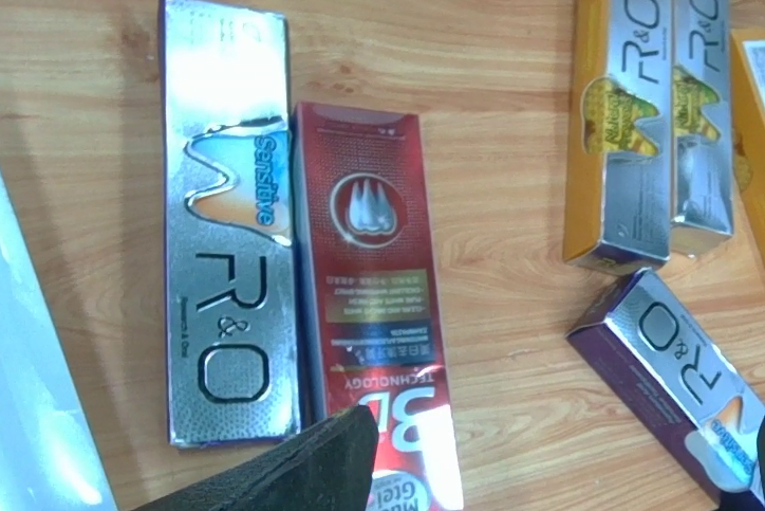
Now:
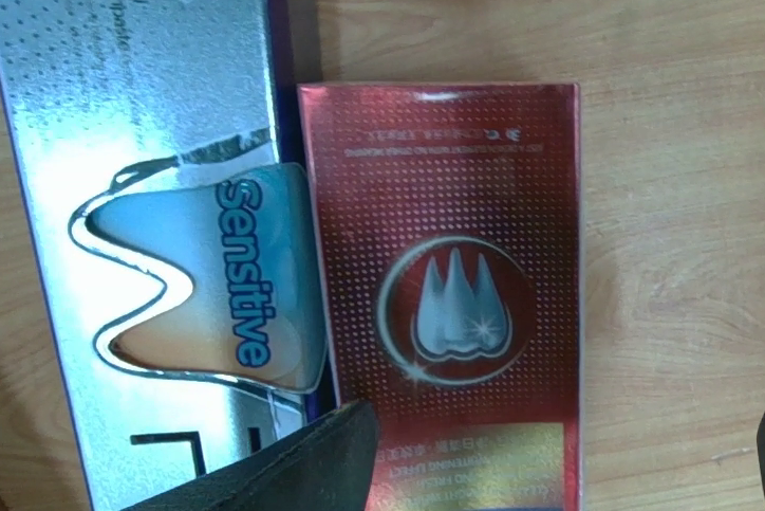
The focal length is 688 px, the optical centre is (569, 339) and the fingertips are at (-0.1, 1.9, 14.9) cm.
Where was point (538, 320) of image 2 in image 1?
[408, 218]
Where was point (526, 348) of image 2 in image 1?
[403, 231]
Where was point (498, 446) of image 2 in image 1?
[392, 283]
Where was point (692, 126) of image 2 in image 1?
[466, 172]
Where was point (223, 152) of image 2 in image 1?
[259, 123]
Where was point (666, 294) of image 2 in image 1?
[466, 254]
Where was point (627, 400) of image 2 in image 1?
[455, 314]
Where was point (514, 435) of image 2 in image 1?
[400, 276]
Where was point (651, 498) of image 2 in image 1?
[477, 380]
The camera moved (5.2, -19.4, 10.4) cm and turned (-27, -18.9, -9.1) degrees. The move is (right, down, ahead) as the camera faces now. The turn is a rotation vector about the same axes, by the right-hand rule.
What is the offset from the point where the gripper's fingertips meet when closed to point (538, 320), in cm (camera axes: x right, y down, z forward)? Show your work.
Same point in image 1: (408, 218)
Lens distortion: small
With the camera's turn undone = (408, 218) rotated by (27, 18.9, 9.1) degrees = (687, -185)
Disparity in y = -185 − 320 = -505 px
Pixels from centre = -185 − 339 = -524 px
Depth = (focal length × move down − pixels from centre × move ahead) ÷ disparity = (688 × (-19.4) − (-524) × 10.4) ÷ (-505) = (-13347.2 − (-5449.6)) ÷ (-505) = -7897.6 ÷ (-505) = 15.6 cm
Right of the camera = (x − centre x) × depth ÷ focal length = (538 − 569) × 15.6 ÷ 688 = -0.7 cm
Down from the camera = (y − centre y) × depth ÷ focal length = (320 − 339) × 15.6 ÷ 688 = -0.4 cm
Offset = (right, down, depth) − fingertips = (-0.7, -0.4, 15.6) − (-0.1, 1.9, 14.9) = (-0.6, -2.3, 0.7) cm
Between the fingers? no
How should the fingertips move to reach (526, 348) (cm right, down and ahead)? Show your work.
Same point in image 1: (403, 231)
Lens distortion: small
With the camera's turn undone = (403, 231) rotated by (27, 18.9, 9.1) degrees = (679, -166)
Disparity in y = -166 − 348 = -514 px
Pixels from centre = -166 − 339 = -505 px
Depth = (focal length × move down − pixels from centre × move ahead) ÷ disparity = (688 × (-19.4) − (-505) × 10.4) ÷ (-514) = (-13347.2 − (-5252)) ÷ (-514) = -8095.2 ÷ (-514) = 15.7 cm
Right of the camera = (x − centre x) × depth ÷ focal length = (526 − 569) × 15.7 ÷ 688 = -1.0 cm
Down from the camera = (y − centre y) × depth ÷ focal length = (348 − 339) × 15.7 ÷ 688 = 0.2 cm
Offset = (right, down, depth) − fingertips = (-1.0, 0.2, 15.7) − (-0.1, 1.9, 14.9) = (-0.9, -1.7, 0.8) cm
Between the fingers? no
